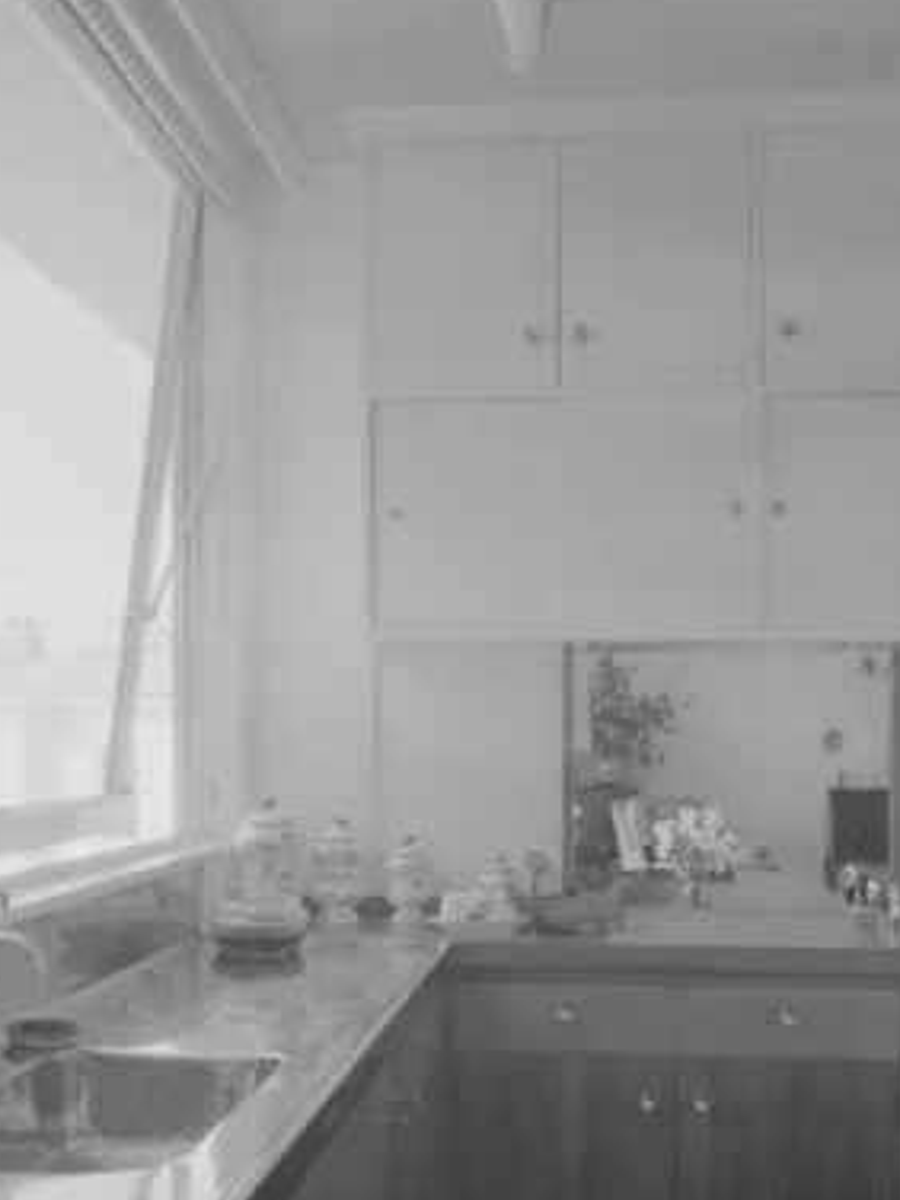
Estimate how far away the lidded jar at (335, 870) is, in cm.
344.7
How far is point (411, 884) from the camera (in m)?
3.488
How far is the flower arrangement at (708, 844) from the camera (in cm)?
358.4
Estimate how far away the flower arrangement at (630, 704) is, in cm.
358.4
